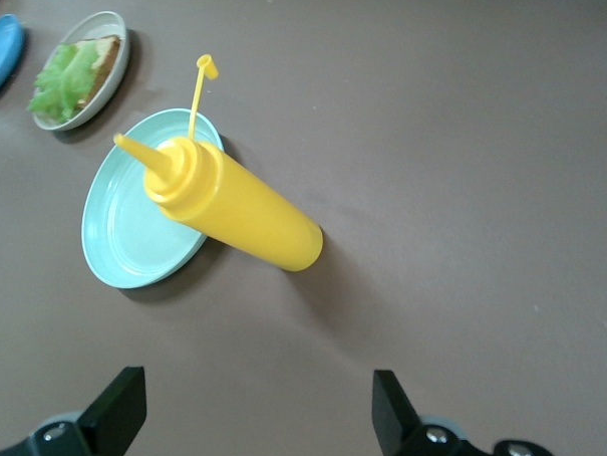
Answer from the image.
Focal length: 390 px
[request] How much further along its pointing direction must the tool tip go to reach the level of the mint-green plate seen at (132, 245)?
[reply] Looks like 253 millimetres.
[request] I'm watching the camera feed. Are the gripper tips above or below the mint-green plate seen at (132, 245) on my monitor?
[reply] The gripper tips appear below the mint-green plate seen at (132, 245) in the photo.
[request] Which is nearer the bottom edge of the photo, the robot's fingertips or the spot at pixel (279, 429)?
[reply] The spot at pixel (279, 429) is closer to the bottom edge than the robot's fingertips.
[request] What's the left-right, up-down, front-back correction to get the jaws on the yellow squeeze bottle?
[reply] 34 millimetres to the left, 81 millimetres up and 40 millimetres forward to reach the yellow squeeze bottle.
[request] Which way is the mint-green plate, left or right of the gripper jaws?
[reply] Left.
